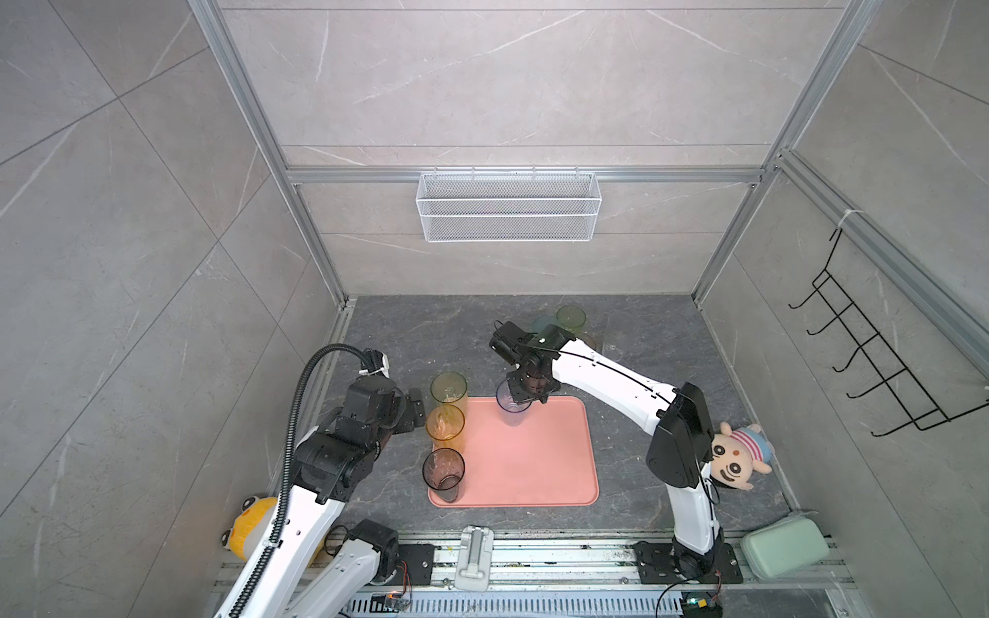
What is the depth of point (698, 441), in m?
0.532
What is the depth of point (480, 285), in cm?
124.7
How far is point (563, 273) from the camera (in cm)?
119.4
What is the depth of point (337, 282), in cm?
120.9
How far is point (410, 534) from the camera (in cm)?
80.6
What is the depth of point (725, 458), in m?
0.813
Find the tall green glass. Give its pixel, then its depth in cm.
(445, 384), 86.3 cm
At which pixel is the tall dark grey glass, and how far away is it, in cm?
(442, 474), 83.7 cm
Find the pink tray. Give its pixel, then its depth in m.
(481, 461), 0.939 m
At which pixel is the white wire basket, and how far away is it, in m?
(462, 214), 0.957 m
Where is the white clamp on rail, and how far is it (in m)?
(472, 572), 0.718 m
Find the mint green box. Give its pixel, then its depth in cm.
(762, 555), 72.4 cm
